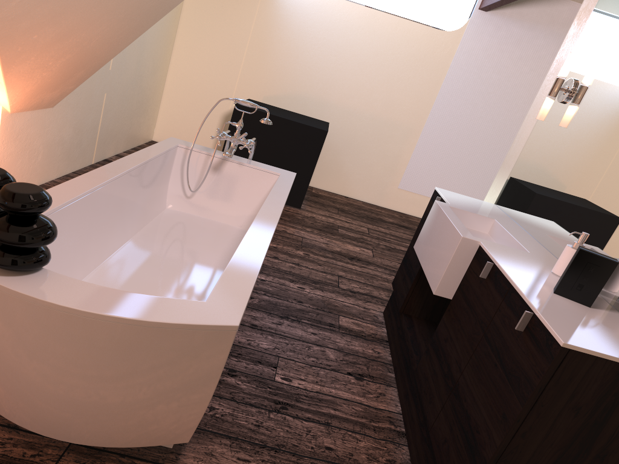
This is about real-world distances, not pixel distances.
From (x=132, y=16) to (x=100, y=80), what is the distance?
1383 millimetres

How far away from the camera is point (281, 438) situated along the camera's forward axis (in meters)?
2.05

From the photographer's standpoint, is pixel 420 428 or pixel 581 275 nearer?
pixel 581 275

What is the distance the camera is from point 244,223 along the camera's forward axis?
10.5 ft

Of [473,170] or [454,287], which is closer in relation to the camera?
[454,287]

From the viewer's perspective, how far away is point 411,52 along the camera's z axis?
5615 mm

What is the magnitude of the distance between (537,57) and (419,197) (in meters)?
1.87

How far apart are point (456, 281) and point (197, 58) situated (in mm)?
4558

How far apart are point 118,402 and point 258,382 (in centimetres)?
94

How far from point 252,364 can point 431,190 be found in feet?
13.8

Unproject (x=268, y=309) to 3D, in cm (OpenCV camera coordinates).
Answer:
(-23, 31, 298)

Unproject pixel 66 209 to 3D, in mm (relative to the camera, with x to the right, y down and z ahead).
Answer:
(-826, -150, 1824)

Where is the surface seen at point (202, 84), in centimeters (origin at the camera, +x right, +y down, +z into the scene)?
(-117, -183, 583)

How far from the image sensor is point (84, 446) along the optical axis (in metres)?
1.74

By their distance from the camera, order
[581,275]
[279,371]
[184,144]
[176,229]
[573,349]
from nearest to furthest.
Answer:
[573,349]
[581,275]
[279,371]
[176,229]
[184,144]

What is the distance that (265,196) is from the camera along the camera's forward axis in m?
3.20

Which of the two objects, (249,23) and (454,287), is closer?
(454,287)

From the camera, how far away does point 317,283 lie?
352 centimetres

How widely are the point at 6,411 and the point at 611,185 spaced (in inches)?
86.5

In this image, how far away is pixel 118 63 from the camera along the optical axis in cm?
443

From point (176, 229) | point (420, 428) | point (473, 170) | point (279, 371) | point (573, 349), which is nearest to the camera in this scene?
point (573, 349)

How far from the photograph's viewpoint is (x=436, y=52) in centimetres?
561

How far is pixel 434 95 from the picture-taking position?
575 cm
